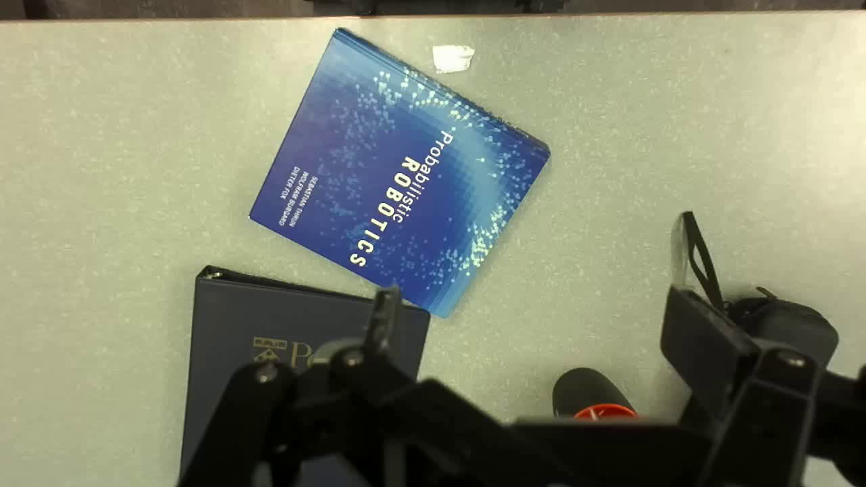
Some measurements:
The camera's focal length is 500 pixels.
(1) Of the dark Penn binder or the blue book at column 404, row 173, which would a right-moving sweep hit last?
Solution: the blue book
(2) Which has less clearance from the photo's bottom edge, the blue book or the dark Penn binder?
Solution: the dark Penn binder
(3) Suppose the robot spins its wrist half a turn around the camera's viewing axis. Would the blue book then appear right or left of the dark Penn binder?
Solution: left
